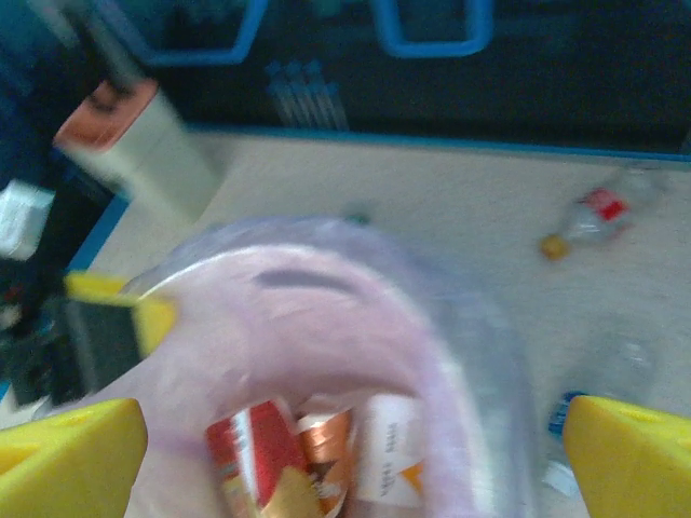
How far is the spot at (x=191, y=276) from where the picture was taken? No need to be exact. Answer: 29 cm
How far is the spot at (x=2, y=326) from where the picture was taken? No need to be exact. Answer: 24 cm
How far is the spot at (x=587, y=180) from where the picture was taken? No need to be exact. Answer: 57 cm
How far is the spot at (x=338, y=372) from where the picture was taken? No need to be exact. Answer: 43 cm
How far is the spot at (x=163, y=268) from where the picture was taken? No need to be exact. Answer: 29 cm
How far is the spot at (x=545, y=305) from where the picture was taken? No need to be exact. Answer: 50 cm
